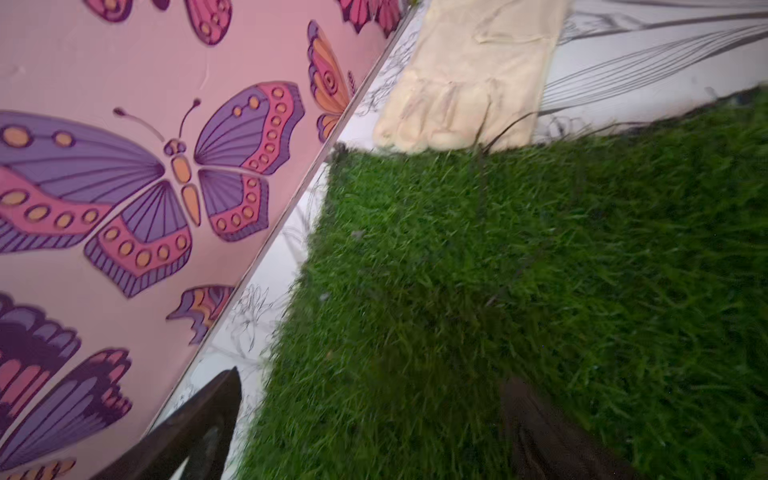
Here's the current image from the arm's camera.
- TCP delta to the turf: Right 10 cm, up 2 cm and forward 5 cm
